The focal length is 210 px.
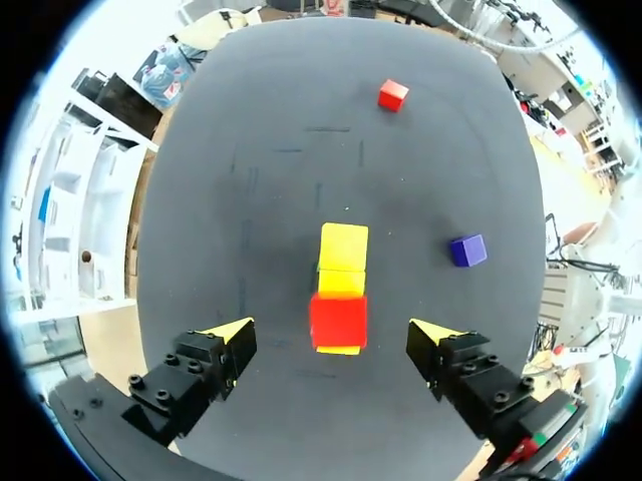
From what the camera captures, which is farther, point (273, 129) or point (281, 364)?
point (273, 129)

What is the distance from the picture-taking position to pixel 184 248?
0.24 metres

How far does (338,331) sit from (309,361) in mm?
147

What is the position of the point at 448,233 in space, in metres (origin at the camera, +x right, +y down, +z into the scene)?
(0.142, -0.013, 0.225)

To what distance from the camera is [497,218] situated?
223mm

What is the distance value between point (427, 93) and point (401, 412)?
46.9 cm

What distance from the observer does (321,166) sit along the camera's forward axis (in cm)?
23.7

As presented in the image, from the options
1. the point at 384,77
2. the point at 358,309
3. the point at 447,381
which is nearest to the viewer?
the point at 447,381

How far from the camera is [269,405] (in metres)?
0.22

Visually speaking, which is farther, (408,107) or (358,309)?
(408,107)

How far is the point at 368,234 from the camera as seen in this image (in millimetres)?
229

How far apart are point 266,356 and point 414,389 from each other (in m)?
0.20

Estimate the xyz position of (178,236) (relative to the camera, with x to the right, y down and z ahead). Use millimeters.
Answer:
(-212, -11, 239)

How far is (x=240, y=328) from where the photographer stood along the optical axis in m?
0.09

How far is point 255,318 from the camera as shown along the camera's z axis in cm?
22.8

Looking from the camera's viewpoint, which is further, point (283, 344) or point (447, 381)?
point (283, 344)

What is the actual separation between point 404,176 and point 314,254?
0.14 m

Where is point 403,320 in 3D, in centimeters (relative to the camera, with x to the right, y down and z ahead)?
(8.4, 8.6, 22.0)

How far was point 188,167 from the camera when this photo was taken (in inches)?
9.67

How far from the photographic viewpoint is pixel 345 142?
0.24m

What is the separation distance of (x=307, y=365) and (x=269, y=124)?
31.2 cm

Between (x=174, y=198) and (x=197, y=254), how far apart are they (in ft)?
0.32

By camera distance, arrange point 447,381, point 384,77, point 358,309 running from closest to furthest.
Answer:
point 447,381 → point 358,309 → point 384,77
